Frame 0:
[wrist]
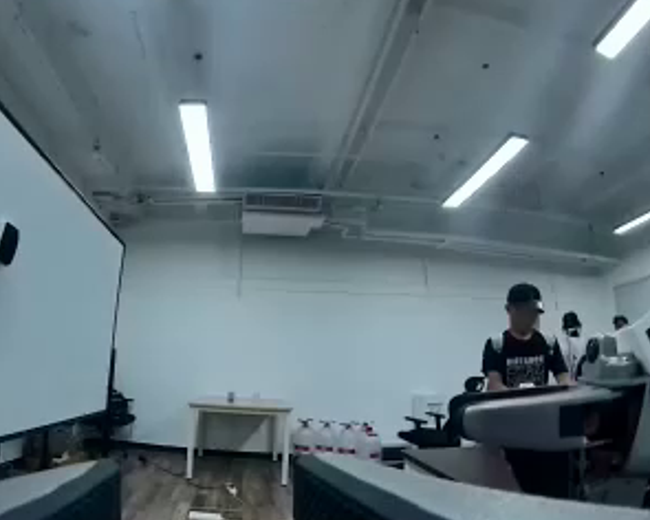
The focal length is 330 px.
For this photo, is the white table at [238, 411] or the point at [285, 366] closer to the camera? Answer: white table at [238, 411]
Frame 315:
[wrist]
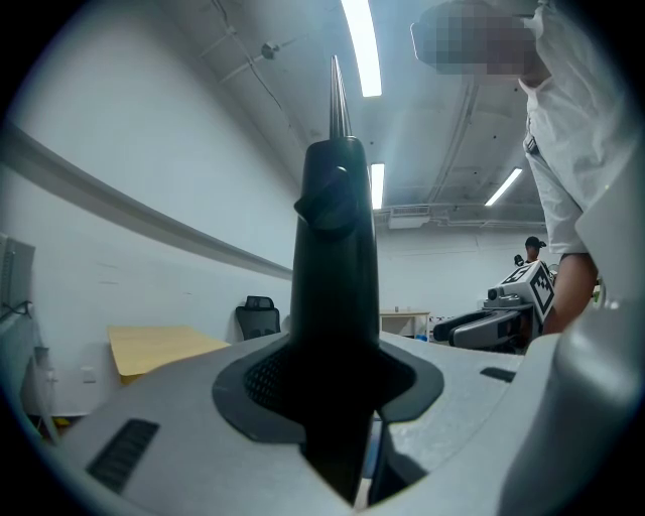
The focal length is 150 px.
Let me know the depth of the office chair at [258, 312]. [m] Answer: 1.63
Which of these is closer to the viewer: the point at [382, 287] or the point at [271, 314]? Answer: point at [271, 314]
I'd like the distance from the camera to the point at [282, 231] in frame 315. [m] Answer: 2.36
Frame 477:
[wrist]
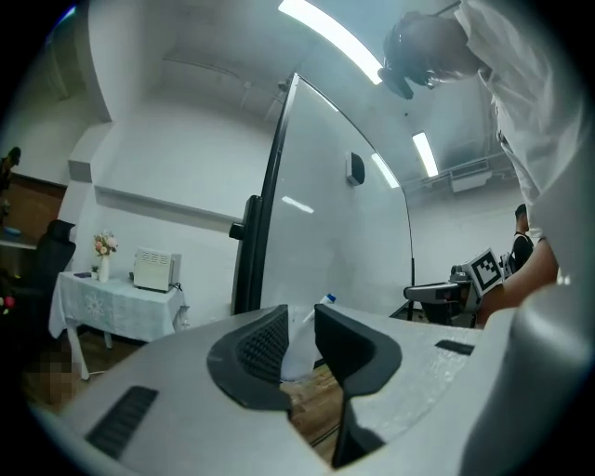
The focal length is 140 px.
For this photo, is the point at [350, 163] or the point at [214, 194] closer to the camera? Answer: point at [350, 163]
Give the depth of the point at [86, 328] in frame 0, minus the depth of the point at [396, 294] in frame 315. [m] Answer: -2.55
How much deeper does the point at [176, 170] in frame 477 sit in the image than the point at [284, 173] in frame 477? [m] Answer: 0.84
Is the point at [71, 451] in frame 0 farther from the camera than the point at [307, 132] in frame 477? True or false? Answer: true
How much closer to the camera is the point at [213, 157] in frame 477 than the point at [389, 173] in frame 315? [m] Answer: 1.47
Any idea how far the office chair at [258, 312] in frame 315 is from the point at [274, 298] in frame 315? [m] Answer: 0.59
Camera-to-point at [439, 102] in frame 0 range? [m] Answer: 3.46
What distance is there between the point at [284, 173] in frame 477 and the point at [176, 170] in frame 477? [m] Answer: 1.60
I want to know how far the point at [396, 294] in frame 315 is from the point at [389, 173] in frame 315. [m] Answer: 2.91
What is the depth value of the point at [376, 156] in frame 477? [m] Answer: 0.69
